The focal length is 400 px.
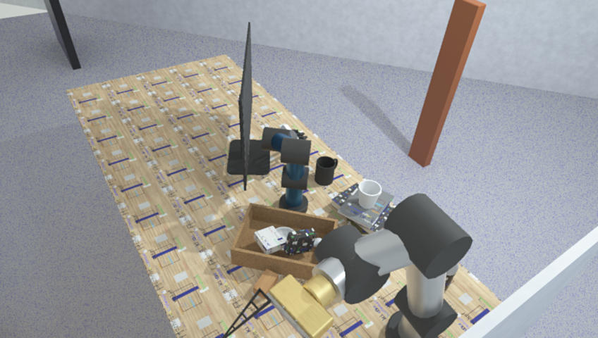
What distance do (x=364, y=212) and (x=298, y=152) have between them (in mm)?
354

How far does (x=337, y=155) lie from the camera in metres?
1.687

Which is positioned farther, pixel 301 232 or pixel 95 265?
pixel 95 265

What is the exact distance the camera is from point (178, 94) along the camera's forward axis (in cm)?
198.2

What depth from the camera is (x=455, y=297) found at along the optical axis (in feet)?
3.958

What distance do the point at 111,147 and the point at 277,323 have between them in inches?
40.36

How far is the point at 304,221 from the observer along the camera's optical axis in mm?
1341

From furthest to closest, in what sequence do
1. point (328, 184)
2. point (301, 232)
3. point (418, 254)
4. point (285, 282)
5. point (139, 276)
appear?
point (139, 276) > point (328, 184) > point (301, 232) > point (285, 282) > point (418, 254)

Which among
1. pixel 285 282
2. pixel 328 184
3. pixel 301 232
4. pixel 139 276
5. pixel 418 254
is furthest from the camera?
pixel 139 276

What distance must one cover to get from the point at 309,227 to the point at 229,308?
37.5cm

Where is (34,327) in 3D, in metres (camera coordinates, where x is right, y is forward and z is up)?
(-1.149, 1.743, -0.690)

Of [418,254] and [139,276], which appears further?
[139,276]

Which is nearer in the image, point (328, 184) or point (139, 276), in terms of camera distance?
point (328, 184)

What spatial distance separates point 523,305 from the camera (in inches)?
27.74

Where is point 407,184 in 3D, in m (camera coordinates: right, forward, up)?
(0.697, 2.570, -0.097)

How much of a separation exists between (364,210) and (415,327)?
0.484 meters

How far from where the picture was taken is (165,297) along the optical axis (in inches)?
45.47

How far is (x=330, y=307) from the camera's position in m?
1.160

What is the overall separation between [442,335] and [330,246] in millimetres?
570

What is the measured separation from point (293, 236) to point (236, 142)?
0.635 meters

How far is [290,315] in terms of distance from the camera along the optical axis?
712 mm

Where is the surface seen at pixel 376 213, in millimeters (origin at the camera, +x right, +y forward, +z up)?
(267, 1378, -154)

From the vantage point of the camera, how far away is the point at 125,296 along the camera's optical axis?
73.86 inches
